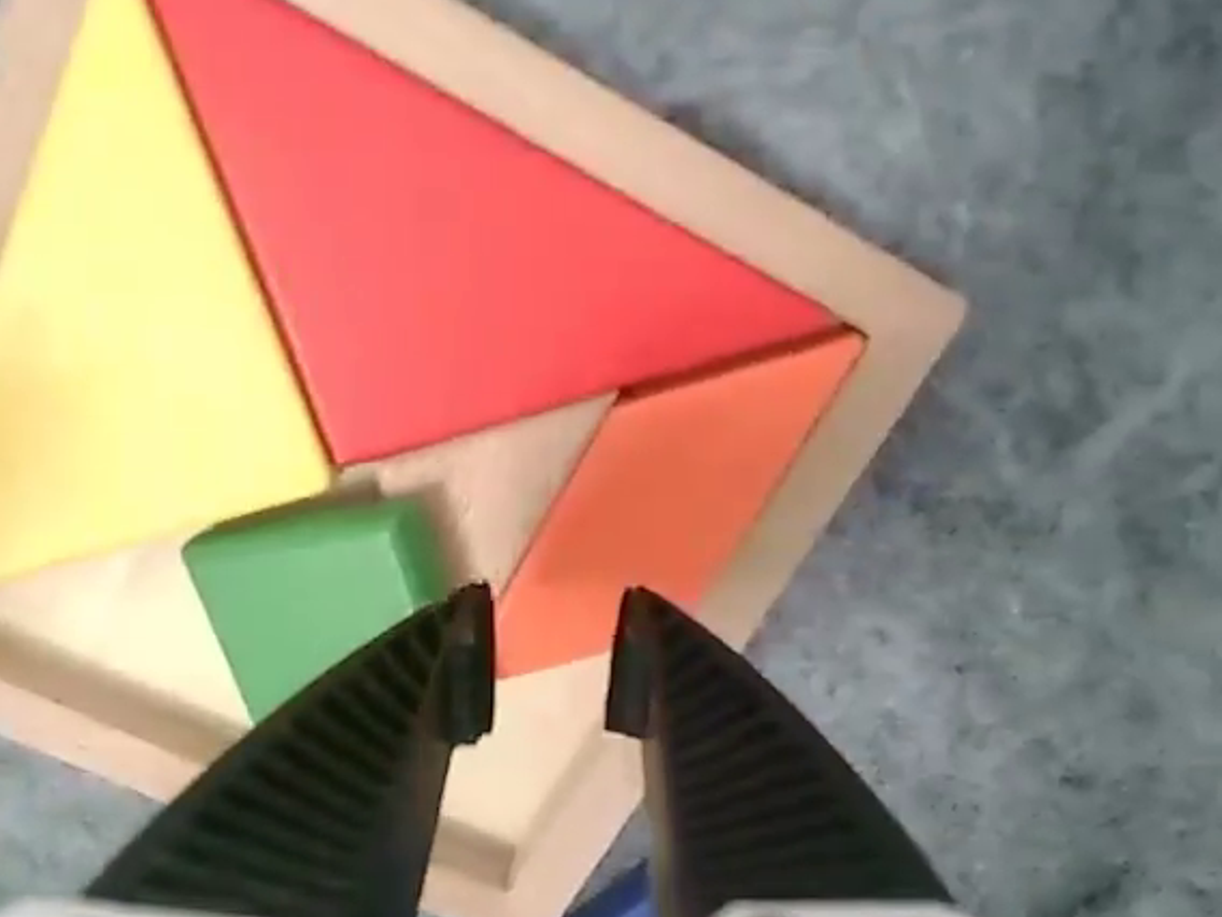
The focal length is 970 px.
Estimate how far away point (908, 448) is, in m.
0.142
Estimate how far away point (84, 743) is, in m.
0.148
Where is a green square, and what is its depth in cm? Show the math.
Location: (302, 590)
Opposite edges: (213, 633), (437, 537)
Span in the image = √((437 - 213)² + (633 - 537)²) = 244 px
Actual span ≈ 3.6 cm
Distance = focal length · actual span / span in the image = 970 · 3.6 / 244 = 14.3 cm
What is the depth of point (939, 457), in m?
0.142
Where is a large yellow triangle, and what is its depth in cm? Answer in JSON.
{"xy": [100, 377], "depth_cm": 12.9}
